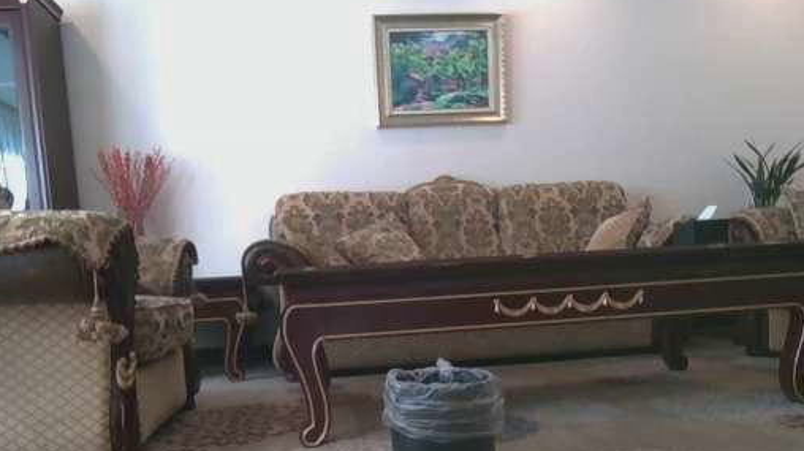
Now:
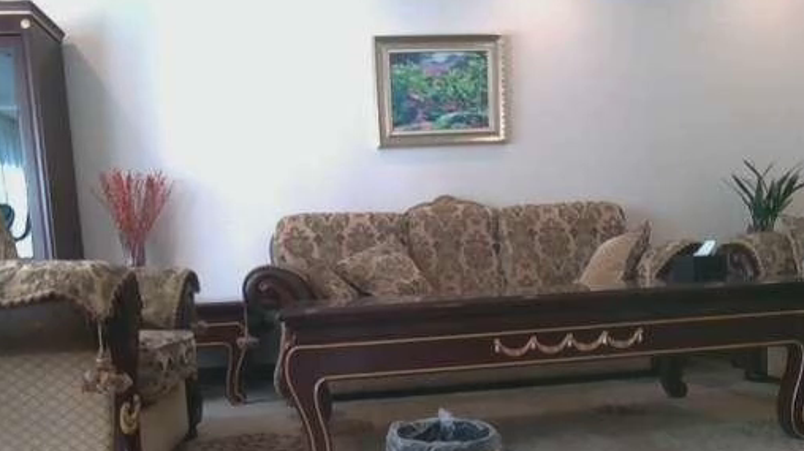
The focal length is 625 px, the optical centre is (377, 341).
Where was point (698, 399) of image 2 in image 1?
[699, 372]
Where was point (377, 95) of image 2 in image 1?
[376, 75]
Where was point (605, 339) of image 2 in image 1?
[605, 300]
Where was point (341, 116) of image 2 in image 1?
[340, 95]
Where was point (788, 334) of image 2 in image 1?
[790, 296]
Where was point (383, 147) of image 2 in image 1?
[383, 127]
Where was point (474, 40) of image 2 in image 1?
[474, 19]
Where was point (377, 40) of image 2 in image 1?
[376, 19]
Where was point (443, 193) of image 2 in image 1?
[443, 173]
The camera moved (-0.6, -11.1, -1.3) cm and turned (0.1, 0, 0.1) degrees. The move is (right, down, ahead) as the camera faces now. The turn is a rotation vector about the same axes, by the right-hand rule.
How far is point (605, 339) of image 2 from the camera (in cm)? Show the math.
Same point in image 1: (605, 300)
Lens distortion: small
Without the rotation = (605, 300) rotated by (-0.1, 0, -0.1) degrees = (605, 301)
Disparity in y = 301 − 339 = -38 px
Pixels from centre = 301 − 341 = -40 px
Depth = (focal length × move down − pixels from centre × move ahead) ÷ disparity = (625 × (-11.1) − (-40) × (-1.3)) ÷ (-38) = (-6937.5 − 52) ÷ (-38) = -6989.5 ÷ (-38) = 183.9 cm
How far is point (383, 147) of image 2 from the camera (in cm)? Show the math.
Same point in image 1: (383, 127)
Lens distortion: small
Without the rotation = (383, 127) rotated by (-0.1, 0, -0.1) degrees = (383, 128)
Disparity in y = 128 − 147 = -19 px
Pixels from centre = 128 − 341 = -213 px
Depth = (focal length × move down − pixels from centre × move ahead) ÷ disparity = (625 × (-11.1) − (-213) × (-1.3)) ÷ (-19) = (-6937.5 − 276.9) ÷ (-19) = -7214.4 ÷ (-19) = 379.7 cm
